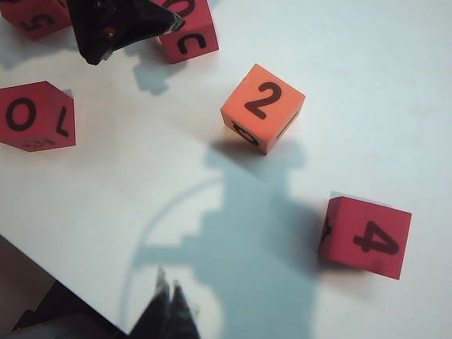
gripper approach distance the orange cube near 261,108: 21.3 centimetres.
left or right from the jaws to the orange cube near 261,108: Right.
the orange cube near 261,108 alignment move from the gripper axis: Right: 5.2 centimetres; down: 4.1 centimetres.
